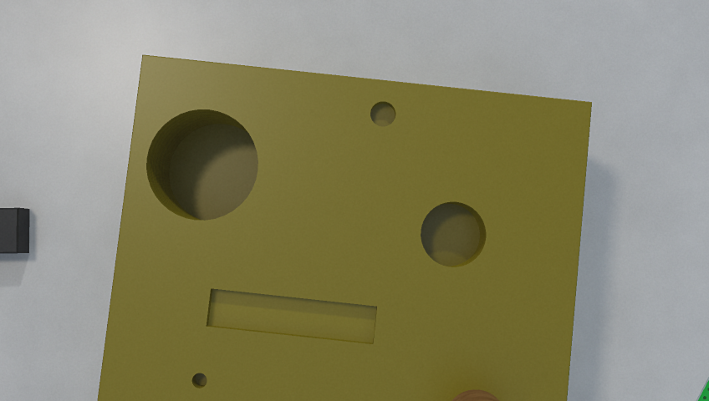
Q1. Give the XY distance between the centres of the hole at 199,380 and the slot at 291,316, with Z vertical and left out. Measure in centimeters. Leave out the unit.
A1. 5

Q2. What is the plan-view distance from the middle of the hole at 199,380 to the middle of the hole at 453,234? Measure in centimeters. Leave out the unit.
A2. 12

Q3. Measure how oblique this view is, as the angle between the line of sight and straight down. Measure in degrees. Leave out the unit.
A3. 4

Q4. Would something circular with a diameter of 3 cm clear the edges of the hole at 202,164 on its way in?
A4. yes

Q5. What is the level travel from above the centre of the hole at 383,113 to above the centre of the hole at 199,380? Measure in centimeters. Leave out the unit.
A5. 14

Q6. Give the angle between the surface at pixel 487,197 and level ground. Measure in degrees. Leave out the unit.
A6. 0

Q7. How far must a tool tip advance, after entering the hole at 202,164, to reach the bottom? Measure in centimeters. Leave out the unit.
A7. 3

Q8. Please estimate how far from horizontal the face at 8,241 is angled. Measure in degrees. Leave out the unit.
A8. 0

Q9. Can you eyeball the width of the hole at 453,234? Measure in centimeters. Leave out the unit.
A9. 3

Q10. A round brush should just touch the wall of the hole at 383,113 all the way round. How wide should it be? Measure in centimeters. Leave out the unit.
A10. 1

